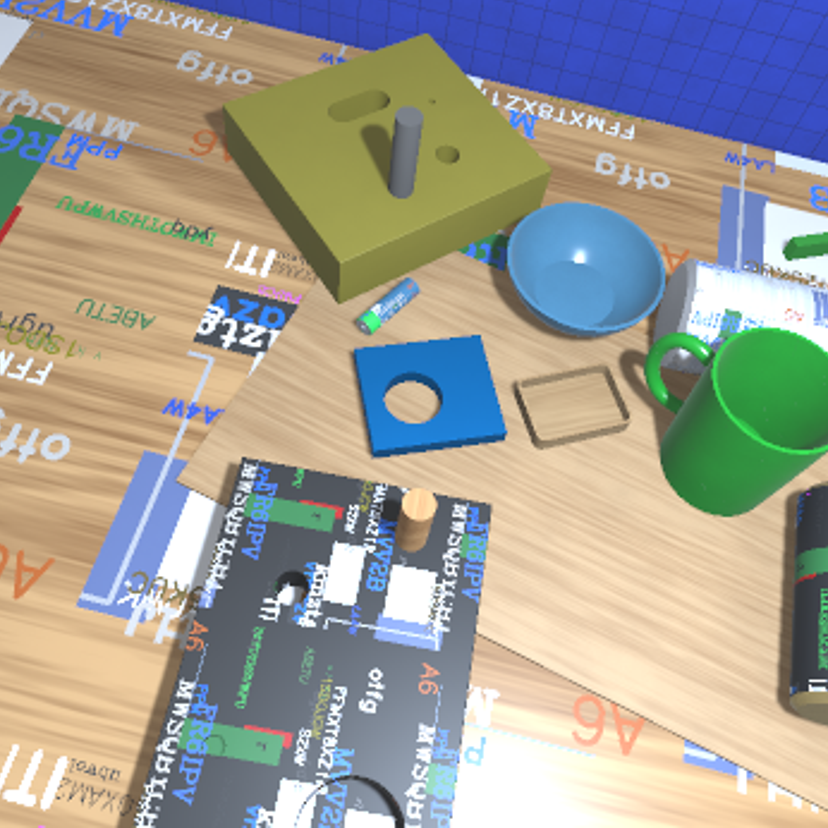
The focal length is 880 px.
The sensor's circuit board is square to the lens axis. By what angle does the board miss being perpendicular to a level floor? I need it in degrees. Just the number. 61
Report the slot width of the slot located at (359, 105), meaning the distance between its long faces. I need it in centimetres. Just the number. 2.1
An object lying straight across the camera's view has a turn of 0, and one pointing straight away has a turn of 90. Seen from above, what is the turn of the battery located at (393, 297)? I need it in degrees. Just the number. 48
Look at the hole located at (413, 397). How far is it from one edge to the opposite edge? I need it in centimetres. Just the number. 3.8
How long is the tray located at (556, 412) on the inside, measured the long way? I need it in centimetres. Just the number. 6.4
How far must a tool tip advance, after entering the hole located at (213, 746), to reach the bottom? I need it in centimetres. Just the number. 0.3
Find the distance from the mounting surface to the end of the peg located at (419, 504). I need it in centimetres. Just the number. 4.7
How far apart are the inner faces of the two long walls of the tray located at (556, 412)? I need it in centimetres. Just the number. 4.4
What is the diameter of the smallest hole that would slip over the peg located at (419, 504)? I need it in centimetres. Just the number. 1.8
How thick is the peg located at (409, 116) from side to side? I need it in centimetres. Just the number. 1.8
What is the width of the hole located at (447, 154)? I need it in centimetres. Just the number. 1.8
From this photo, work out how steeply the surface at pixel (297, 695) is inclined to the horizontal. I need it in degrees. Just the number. 0
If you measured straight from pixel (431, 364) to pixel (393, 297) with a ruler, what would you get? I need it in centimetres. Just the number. 5.7
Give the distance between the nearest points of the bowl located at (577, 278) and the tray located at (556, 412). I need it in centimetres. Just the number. 1.7
